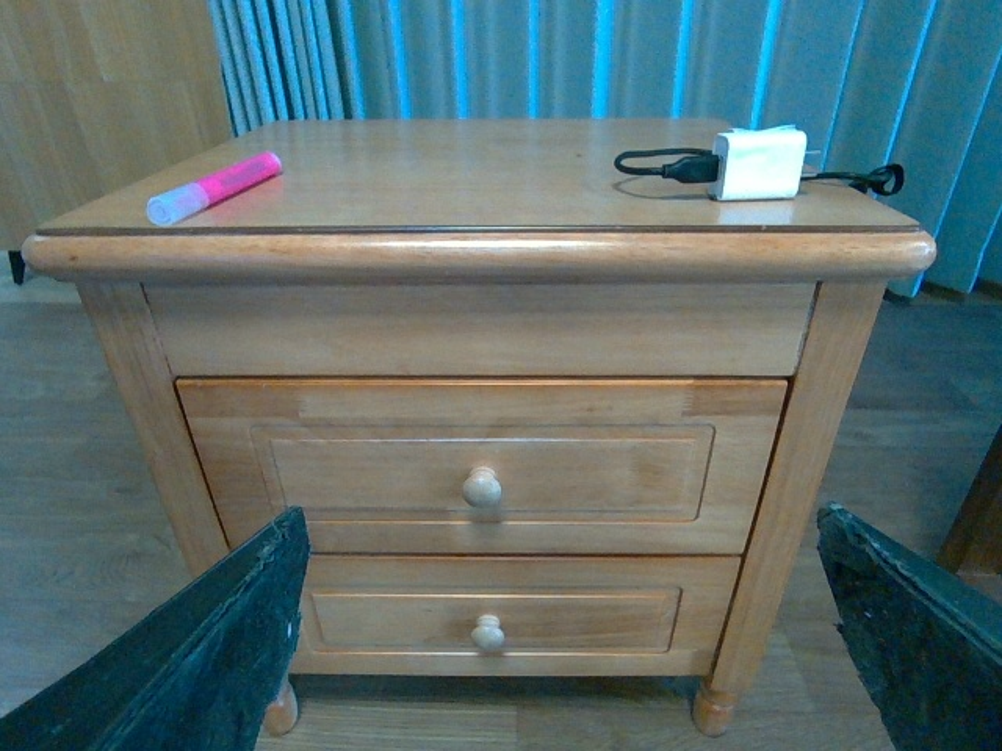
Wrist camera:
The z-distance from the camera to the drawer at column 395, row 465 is 404 mm.
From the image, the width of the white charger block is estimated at 48 mm.
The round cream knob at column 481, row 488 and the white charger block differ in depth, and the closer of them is the white charger block.
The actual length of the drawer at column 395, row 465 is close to 367 mm.
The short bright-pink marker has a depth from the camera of 336 mm.
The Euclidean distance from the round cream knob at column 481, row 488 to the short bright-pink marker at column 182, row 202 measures 239 mm.
